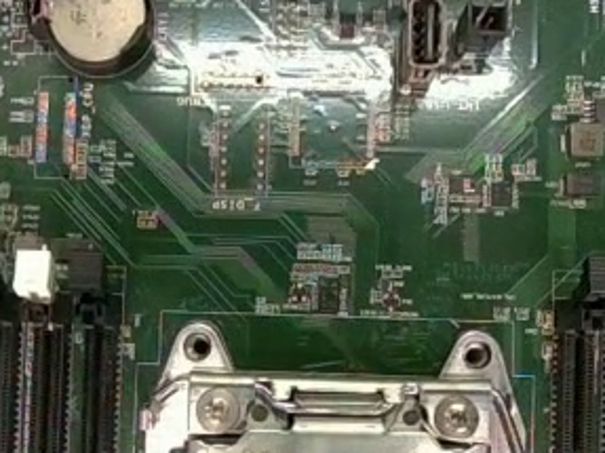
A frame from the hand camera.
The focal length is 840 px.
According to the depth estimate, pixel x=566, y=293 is 6.7 in from the camera.
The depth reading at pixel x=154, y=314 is 6.6 in.
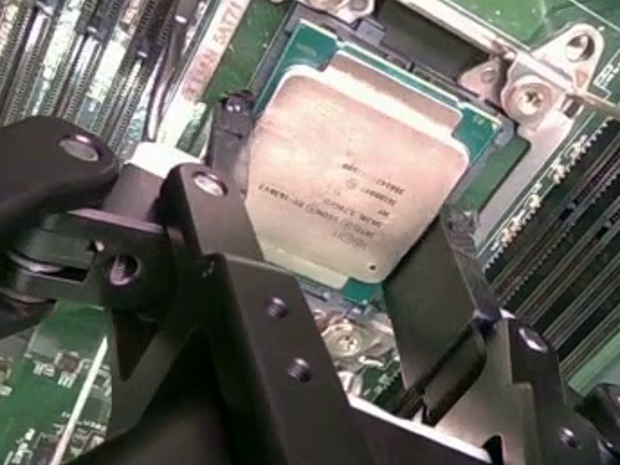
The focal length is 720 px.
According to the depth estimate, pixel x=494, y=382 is 4.4 in from the camera.
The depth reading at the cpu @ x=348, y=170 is 5.7 in.
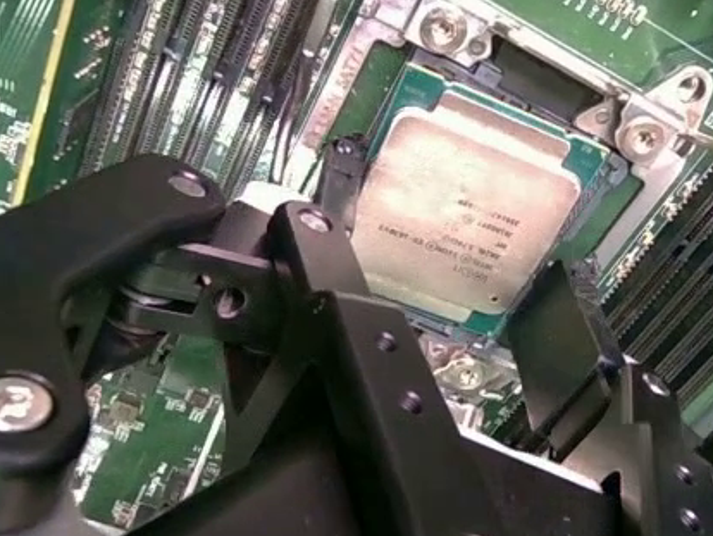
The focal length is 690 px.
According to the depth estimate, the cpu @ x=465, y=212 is 5.7 in from the camera.
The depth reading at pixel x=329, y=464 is 3.0 in.
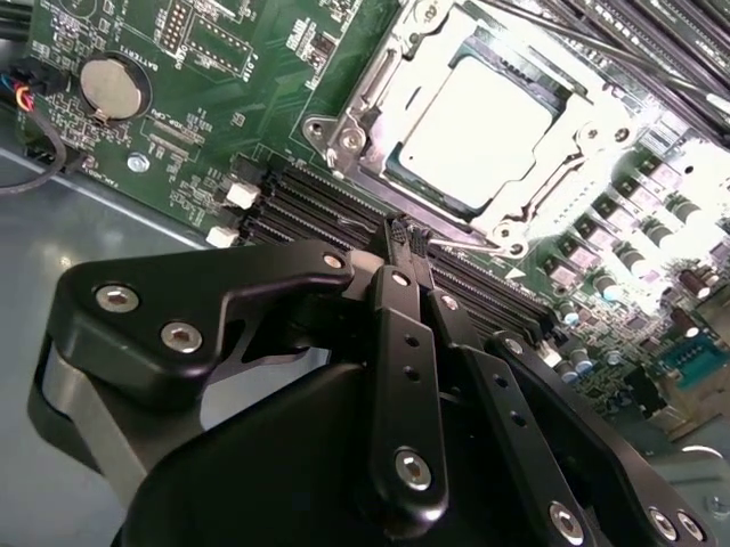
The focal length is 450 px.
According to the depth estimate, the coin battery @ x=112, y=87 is 5.9 in from the camera.
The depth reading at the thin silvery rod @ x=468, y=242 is 7.3 in.
